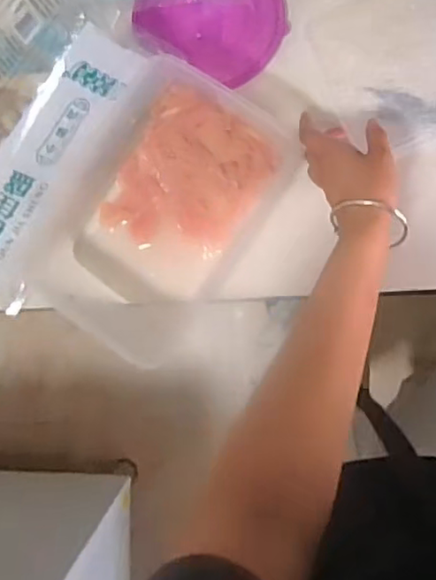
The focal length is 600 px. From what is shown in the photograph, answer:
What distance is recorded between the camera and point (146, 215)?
0.62 meters

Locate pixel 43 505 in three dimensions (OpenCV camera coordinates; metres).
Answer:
(-0.472, 0.556, 1.839)

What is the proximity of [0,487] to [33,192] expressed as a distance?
1.40 m

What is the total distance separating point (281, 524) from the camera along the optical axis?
389 millimetres

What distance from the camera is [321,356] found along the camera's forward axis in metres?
0.43

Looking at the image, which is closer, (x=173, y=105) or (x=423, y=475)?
(x=423, y=475)

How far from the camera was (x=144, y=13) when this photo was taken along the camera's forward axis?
1.929 feet

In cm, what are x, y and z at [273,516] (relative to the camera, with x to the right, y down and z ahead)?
(3.3, 12.5, 38.7)

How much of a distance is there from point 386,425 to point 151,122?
1.167ft

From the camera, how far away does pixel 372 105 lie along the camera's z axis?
56.7cm

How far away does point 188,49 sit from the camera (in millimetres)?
603

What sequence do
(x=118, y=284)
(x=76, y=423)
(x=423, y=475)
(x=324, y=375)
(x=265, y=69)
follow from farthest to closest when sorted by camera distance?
(x=76, y=423) → (x=118, y=284) → (x=265, y=69) → (x=423, y=475) → (x=324, y=375)

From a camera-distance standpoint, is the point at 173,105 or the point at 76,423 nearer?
the point at 173,105

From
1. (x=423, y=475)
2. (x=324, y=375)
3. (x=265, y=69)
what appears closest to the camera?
(x=324, y=375)

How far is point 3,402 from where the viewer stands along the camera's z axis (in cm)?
157.7

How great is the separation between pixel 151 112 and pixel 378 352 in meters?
0.98

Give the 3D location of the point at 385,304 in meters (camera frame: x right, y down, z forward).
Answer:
(0.374, 0.022, 1.371)

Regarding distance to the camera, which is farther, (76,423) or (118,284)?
(76,423)

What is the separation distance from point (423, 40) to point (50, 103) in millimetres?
362

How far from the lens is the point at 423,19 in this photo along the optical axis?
0.54 metres

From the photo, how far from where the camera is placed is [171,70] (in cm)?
53.2

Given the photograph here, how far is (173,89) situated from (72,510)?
1.54 meters

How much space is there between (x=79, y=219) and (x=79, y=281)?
0.07 meters
